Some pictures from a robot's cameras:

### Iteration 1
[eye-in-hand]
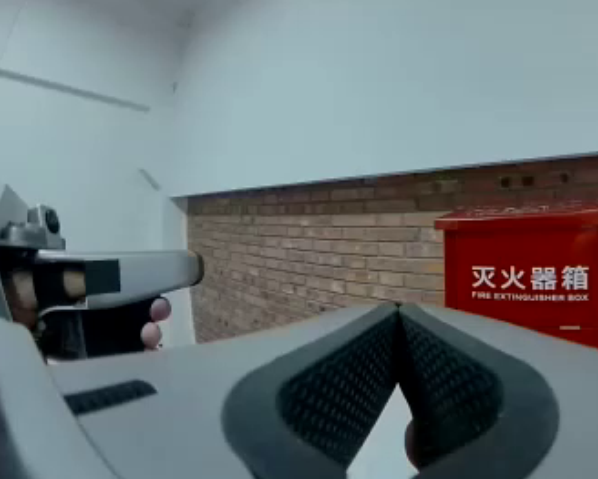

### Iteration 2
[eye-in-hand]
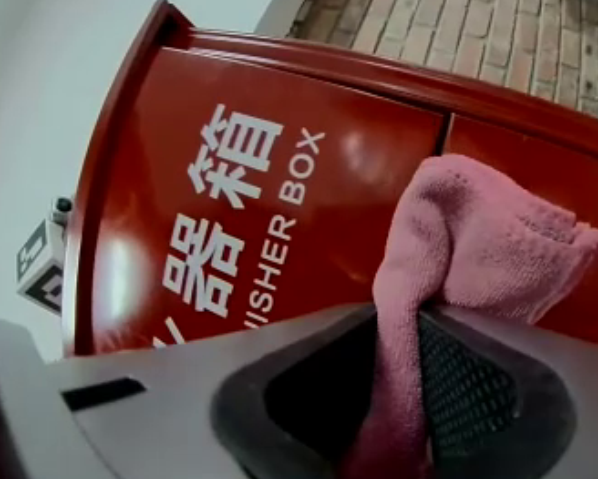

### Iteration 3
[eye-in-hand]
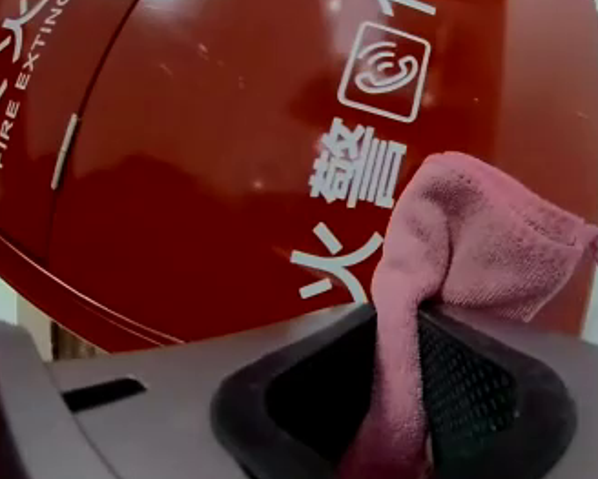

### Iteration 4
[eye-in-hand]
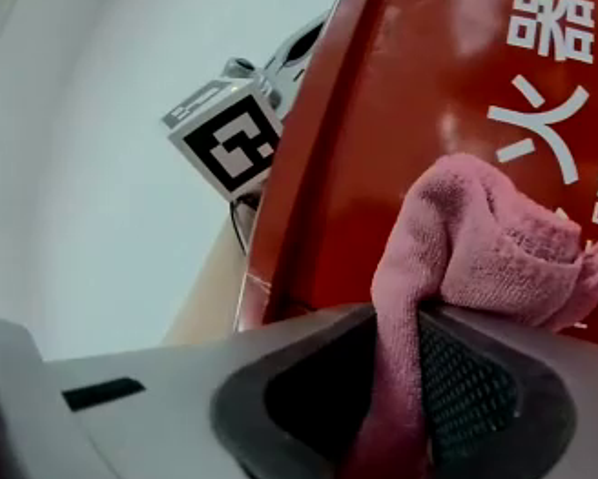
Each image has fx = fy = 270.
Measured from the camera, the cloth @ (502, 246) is 0.08 metres away.
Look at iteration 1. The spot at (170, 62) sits 2.27 metres from the camera.
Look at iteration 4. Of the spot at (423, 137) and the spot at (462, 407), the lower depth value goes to the spot at (462, 407).
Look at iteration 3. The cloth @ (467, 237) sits 0.09 metres from the camera.
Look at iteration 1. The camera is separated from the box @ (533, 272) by 0.39 metres.
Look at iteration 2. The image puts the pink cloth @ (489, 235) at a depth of 0.09 metres.
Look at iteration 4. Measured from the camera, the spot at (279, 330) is 0.09 metres away.
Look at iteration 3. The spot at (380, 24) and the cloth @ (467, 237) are 0.11 metres apart.
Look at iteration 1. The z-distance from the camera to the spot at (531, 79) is 0.49 metres.
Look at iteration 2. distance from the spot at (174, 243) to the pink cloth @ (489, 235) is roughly 0.15 metres
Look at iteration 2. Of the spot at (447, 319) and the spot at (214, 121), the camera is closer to the spot at (447, 319).
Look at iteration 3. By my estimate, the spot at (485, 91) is 0.10 metres from the camera.
